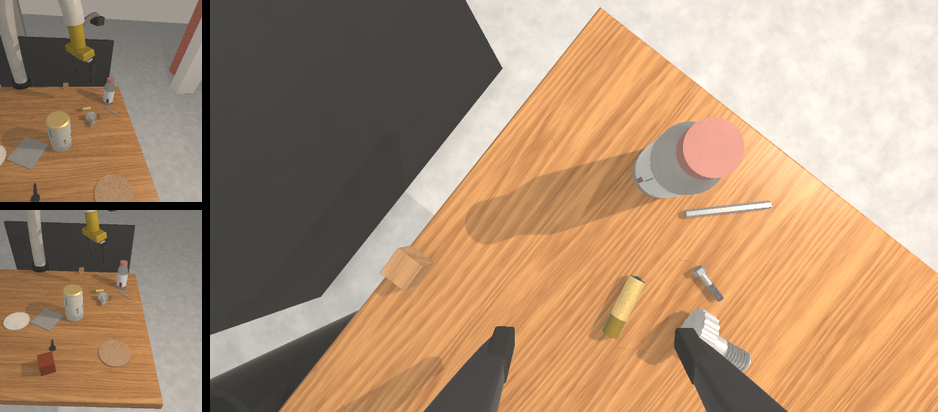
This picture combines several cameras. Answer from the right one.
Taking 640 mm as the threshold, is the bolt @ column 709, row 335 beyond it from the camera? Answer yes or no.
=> no
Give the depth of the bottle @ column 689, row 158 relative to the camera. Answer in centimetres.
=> It's about 18.2 cm away.
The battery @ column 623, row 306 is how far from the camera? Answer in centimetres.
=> I'd say 29.1 cm.
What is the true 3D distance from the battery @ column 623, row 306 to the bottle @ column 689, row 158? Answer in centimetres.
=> Just about 15.1 cm.
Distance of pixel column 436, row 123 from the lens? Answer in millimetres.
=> The camera is 817 mm from pixel column 436, row 123.
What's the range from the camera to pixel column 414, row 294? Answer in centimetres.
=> 30.8 cm.
